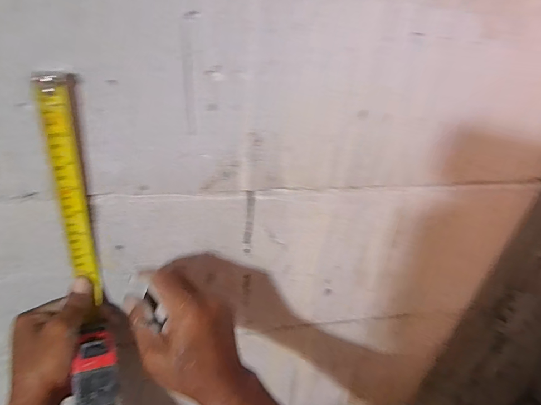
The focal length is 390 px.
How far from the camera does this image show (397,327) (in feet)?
1.839

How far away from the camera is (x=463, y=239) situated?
50.8 cm

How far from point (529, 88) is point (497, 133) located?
49 millimetres

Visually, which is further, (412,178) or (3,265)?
(412,178)

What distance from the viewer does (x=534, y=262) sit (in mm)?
568

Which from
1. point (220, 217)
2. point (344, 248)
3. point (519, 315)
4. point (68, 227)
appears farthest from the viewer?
point (519, 315)

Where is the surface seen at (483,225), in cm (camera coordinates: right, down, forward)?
(25.4, 2.9, 50.6)

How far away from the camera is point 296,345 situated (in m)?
0.526

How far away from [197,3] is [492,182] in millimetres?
375

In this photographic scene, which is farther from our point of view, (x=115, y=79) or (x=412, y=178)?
(x=412, y=178)

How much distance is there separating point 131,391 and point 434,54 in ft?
1.710

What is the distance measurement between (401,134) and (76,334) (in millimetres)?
374

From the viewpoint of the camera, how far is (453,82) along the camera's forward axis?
390 millimetres

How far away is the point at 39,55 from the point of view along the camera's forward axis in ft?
0.945

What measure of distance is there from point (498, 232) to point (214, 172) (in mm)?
369

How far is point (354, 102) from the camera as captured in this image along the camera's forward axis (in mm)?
378

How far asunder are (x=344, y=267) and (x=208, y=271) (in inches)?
6.50

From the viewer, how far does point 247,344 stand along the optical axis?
1.644 feet

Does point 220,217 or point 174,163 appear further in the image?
point 220,217

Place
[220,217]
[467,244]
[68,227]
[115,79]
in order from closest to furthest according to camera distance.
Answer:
[115,79], [68,227], [220,217], [467,244]

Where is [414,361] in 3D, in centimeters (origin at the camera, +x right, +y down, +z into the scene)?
(21.4, 24.3, 61.1)

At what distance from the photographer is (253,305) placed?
18.54 inches

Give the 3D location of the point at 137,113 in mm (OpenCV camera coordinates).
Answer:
(-116, -77, 329)
